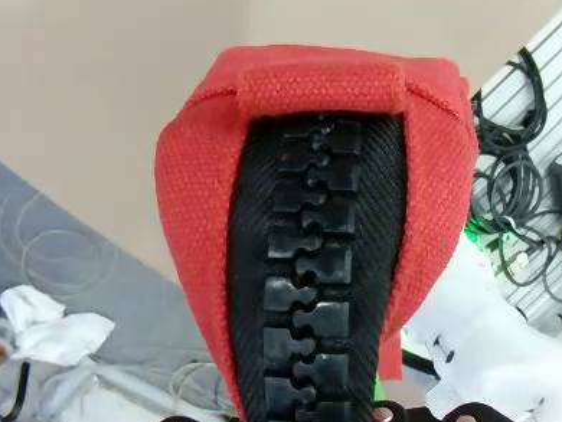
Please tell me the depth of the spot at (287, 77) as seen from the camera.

8.6 cm

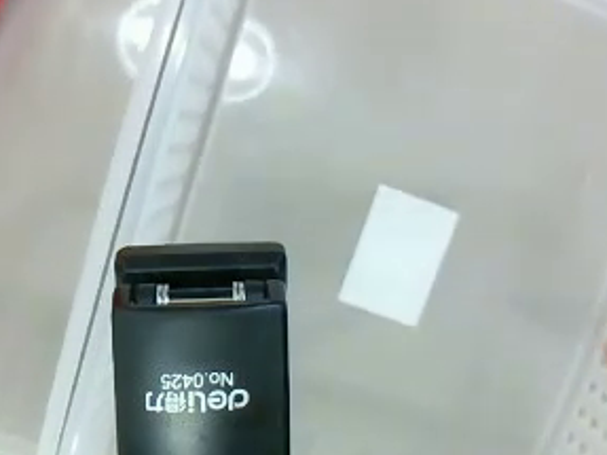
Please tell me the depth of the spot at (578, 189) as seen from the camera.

31.4 cm

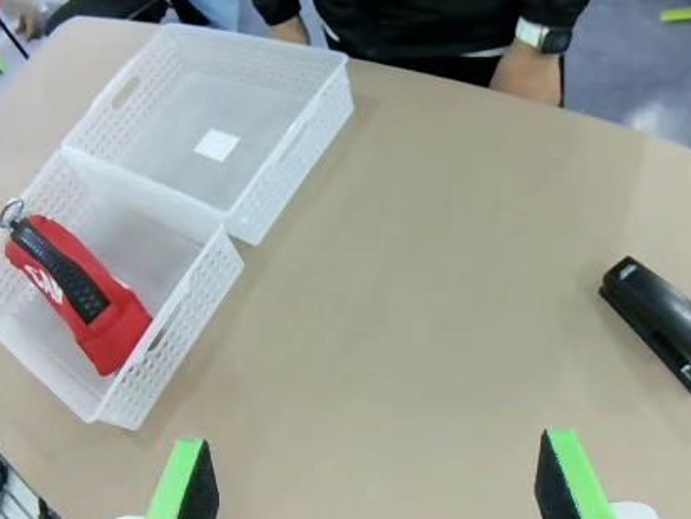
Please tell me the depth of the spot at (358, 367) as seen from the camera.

51.0 cm

